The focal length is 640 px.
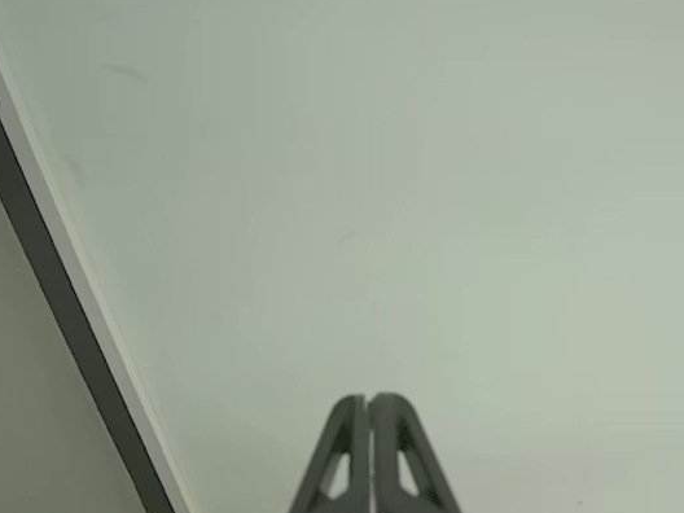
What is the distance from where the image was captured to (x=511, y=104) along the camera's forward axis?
0.628m

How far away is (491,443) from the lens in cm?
74.7

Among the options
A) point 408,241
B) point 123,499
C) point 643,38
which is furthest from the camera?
point 123,499

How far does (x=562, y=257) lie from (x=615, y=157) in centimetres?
10.8

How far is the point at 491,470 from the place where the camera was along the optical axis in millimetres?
759

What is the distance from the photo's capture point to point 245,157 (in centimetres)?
68.0

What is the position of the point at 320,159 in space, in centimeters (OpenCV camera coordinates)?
(-2.0, -9.6, 67.0)

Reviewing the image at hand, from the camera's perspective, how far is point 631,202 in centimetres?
63.8

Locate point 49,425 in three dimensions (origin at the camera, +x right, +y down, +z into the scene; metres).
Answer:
(-0.338, 0.195, 0.717)

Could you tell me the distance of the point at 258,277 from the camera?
0.721 m

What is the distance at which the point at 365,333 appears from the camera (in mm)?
724

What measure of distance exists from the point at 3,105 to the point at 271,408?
17.28 inches

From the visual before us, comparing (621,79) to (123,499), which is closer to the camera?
(621,79)

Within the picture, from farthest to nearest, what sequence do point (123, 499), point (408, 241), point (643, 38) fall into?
1. point (123, 499)
2. point (408, 241)
3. point (643, 38)

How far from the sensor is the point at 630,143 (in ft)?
2.039

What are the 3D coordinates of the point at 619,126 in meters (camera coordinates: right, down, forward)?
(0.264, -0.122, 0.619)

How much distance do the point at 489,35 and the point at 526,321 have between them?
0.954ft

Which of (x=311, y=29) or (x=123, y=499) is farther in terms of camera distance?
(x=123, y=499)

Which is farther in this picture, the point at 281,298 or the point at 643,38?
the point at 281,298

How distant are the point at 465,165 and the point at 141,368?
455 mm

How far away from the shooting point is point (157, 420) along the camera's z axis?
0.805 m

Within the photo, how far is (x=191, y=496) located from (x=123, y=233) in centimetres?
37.4

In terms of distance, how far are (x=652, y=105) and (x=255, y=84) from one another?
0.376 m
